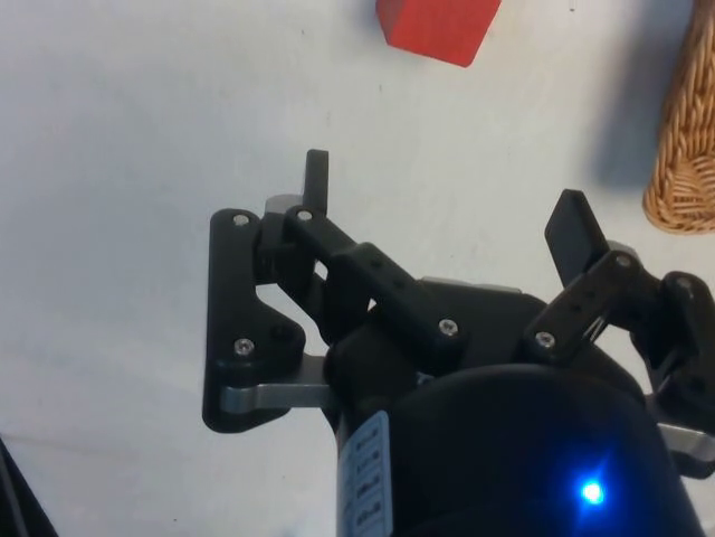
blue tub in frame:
0
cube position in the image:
438,29
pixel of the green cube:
not visible
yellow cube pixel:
no yellow cube in view
